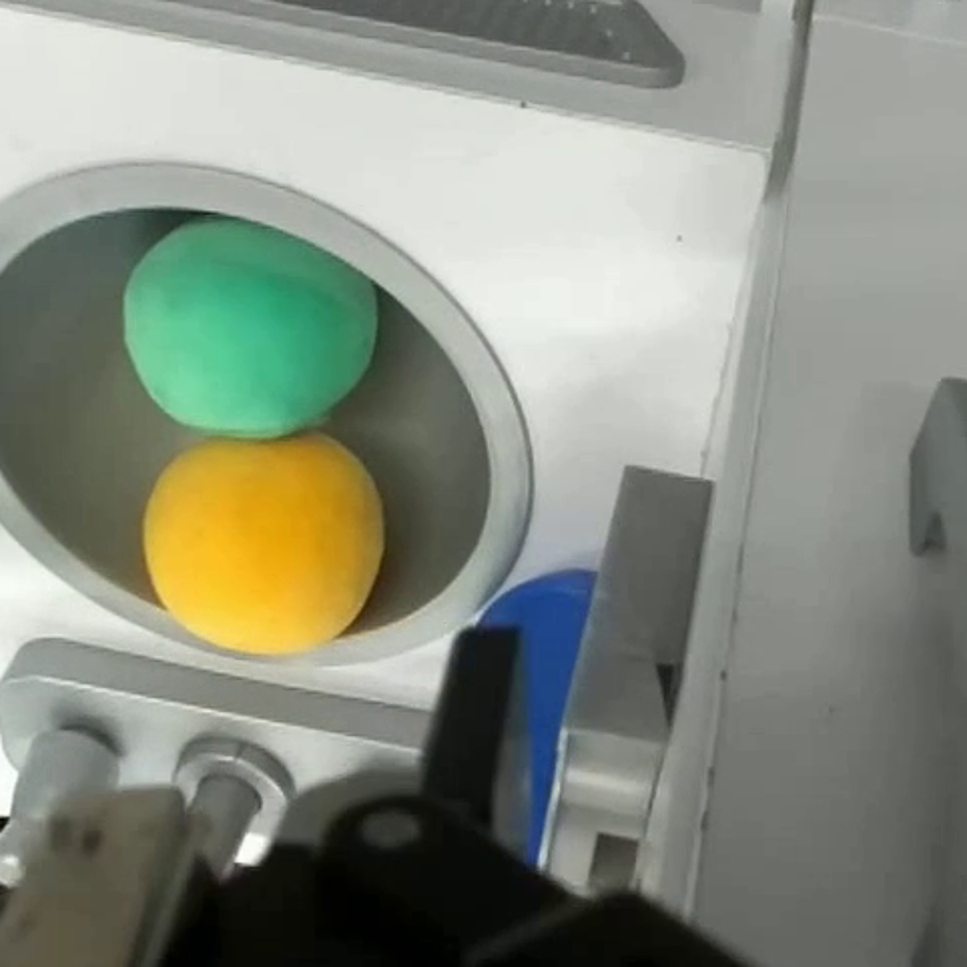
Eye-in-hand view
**Question:** what is distance between the green ball located at (243,301) and the yellow ball located at (261,518)
Report lengths in meters. Digits only.
**Answer:** 0.058

**Question:** In this image, is the yellow ball located at (261,518) narrower than 0.11 meters? Write 1 for yes and 0 for no.
**Answer:** 1

